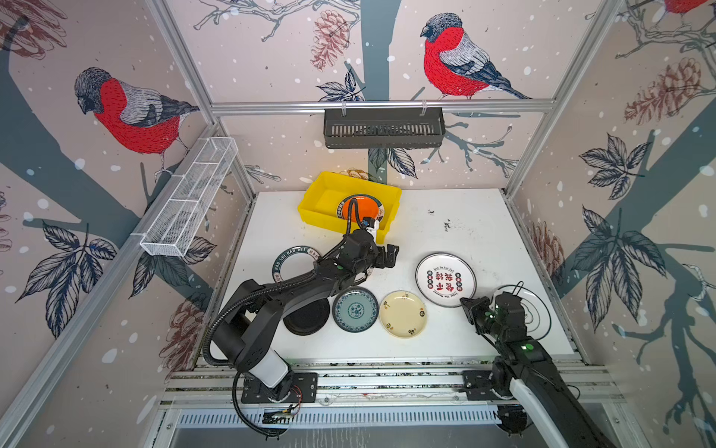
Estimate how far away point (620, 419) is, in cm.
69.6
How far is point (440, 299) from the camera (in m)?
0.872
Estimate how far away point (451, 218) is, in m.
1.142
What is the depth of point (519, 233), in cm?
110.9
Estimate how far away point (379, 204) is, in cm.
116.8
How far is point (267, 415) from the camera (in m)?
0.716
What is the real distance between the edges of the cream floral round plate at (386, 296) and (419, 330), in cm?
14.4
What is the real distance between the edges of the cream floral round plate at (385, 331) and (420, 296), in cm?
15.8
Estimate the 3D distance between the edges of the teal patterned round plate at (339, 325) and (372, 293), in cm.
14.7
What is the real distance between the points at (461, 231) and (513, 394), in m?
0.599
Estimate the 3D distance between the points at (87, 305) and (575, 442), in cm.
93.4
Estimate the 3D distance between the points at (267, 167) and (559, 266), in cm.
121.2
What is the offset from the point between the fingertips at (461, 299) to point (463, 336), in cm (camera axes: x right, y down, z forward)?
-0.7, 10.2, -3.5
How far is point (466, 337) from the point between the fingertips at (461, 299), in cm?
11.1
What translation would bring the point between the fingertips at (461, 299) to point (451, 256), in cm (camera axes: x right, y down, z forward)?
-0.3, -12.5, 9.3
